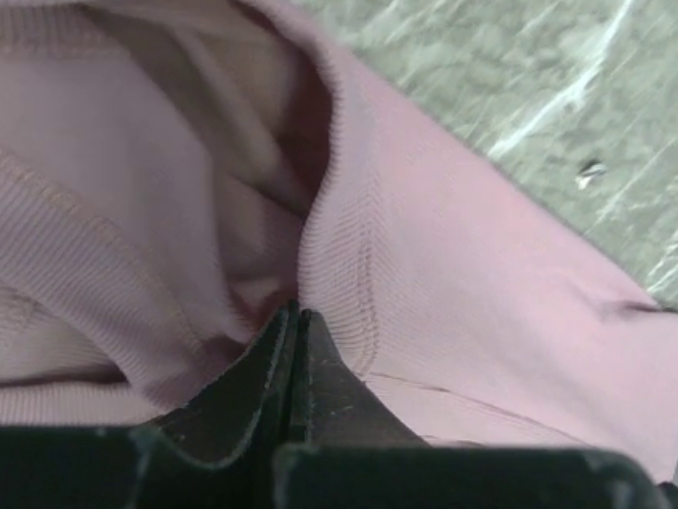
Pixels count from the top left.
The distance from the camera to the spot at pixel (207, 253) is 0.158 m.
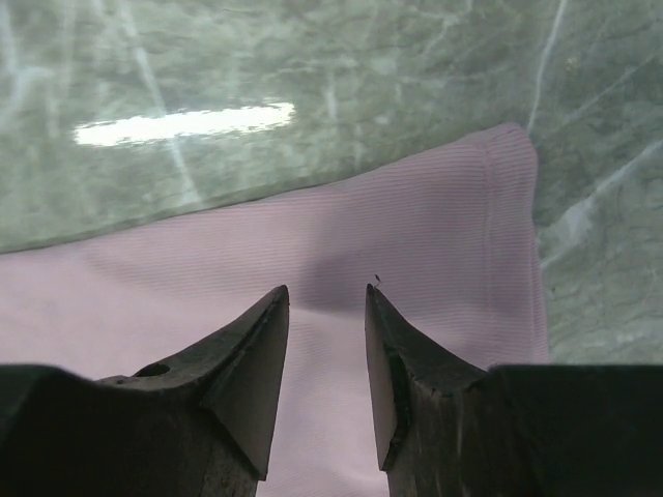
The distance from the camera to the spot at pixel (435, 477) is 0.056 m.
